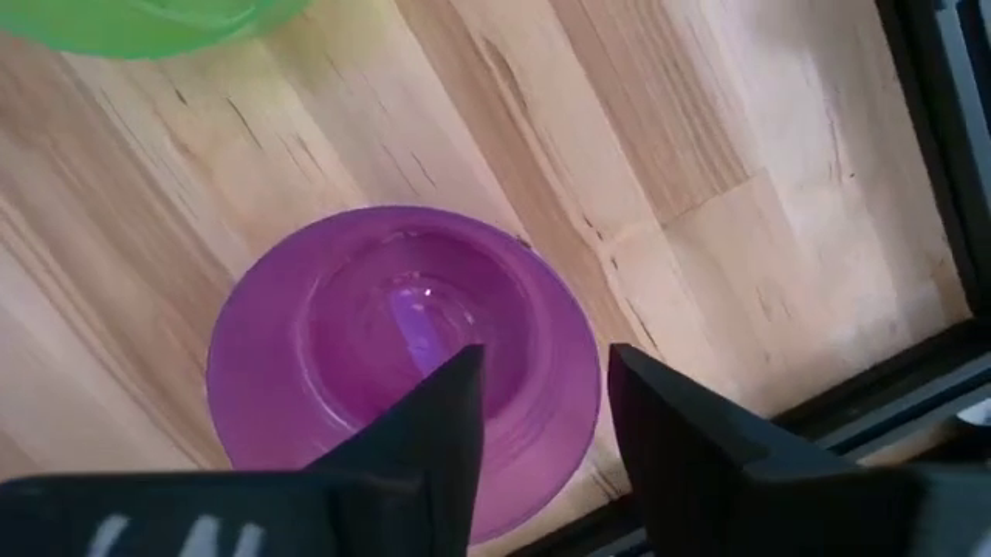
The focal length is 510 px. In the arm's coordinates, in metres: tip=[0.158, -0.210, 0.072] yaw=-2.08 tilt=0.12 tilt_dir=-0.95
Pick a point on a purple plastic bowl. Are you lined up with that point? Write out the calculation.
Purple plastic bowl: pixel (394, 285)
Where the gripper would land: (520, 269)
Offset right in the picture ~ -0.048 m
Offset up in the picture ~ -0.006 m
Picture right, in the arm's axes = (cos(yaw), sin(yaw)) = (cos(-2.08), sin(-2.08)) = (-0.487, -0.873)
Picture up, in the arm's axes = (-sin(yaw), cos(yaw)) = (0.873, -0.487)
Move = offset right * picture right + offset up * picture up = -0.048 * (-0.487, -0.873) + (-0.006) * (0.873, -0.487) = (0.018, 0.045) m
Goal = tip + move = (0.158, -0.210) + (0.018, 0.045) = (0.176, -0.165) m
Distance to move = sqrt(0.018**2 + 0.045**2) = 0.048 m
Lined up (within 0.02 m)? 0.048 >= 0.02, so no
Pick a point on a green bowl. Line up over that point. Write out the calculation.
Green bowl: pixel (104, 28)
Where the gripper would land: (520, 269)
Offset right in the picture ~ -0.136 m
Offset up in the picture ~ 0.082 m
Picture right, in the arm's axes = (cos(yaw), sin(yaw)) = (cos(-2.08), sin(-2.08)) = (-0.487, -0.873)
Picture up, in the arm's axes = (-sin(yaw), cos(yaw)) = (0.873, -0.487)
Move = offset right * picture right + offset up * picture up = -0.136 * (-0.487, -0.873) + 0.082 * (0.873, -0.487) = (0.138, 0.079) m
Goal = tip + move = (0.158, -0.210) + (0.138, 0.079) = (0.296, -0.131) m
Distance to move = sqrt(0.138**2 + 0.079**2) = 0.159 m
Lined up before moving (within 0.02 m)? 0.159 >= 0.02, so no
